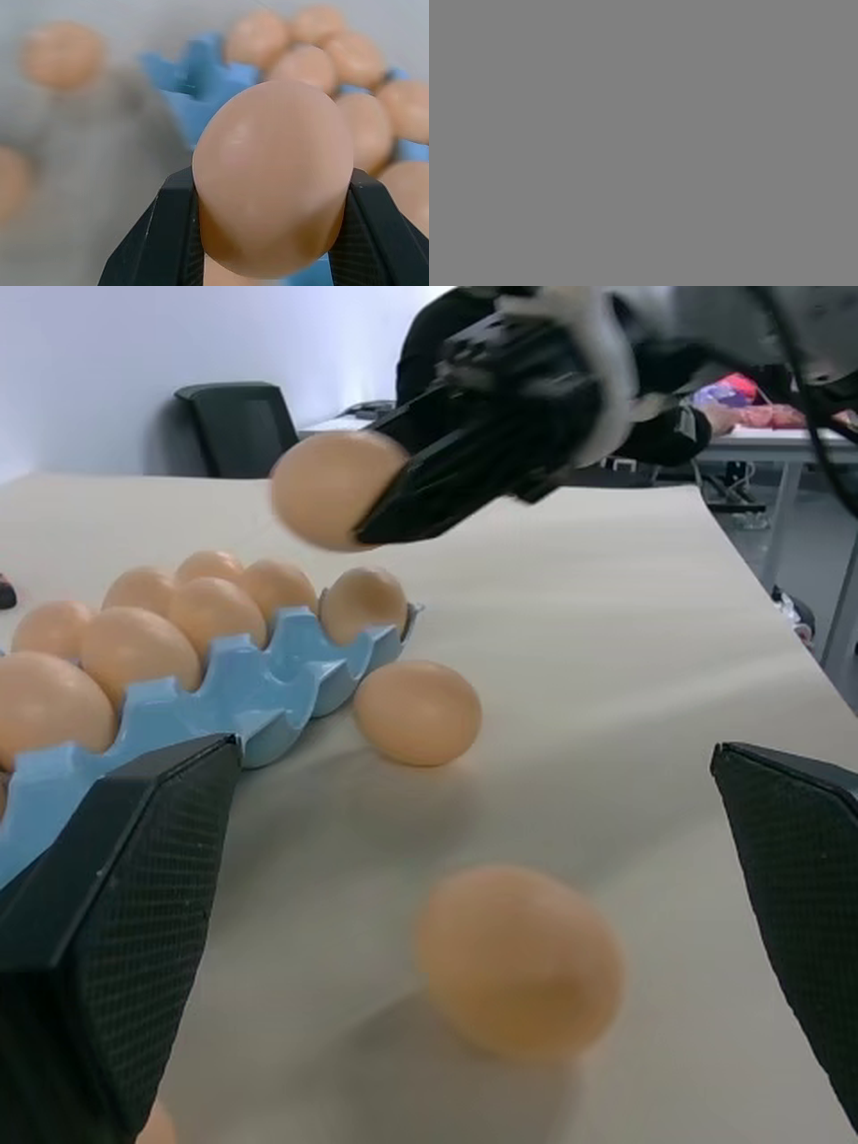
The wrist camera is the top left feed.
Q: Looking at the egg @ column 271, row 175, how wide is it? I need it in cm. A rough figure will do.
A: Around 3 cm across.
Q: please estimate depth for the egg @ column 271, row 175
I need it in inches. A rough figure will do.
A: It's roughly 3 in from the lens.
